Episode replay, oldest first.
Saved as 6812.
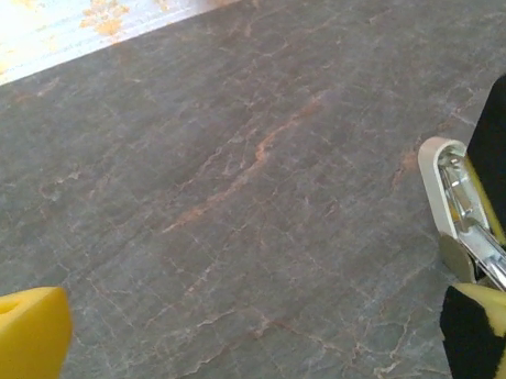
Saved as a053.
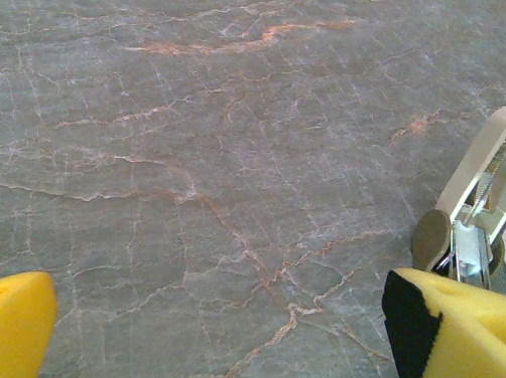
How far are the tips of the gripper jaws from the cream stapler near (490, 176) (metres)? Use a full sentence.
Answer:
Distance from the claw tips to the cream stapler near (490, 176) is estimated at 0.144 m.
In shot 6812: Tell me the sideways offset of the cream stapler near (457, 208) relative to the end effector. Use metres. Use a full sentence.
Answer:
Compared with the fingertips, the cream stapler near (457, 208) sits off to the side by 0.112 m right.
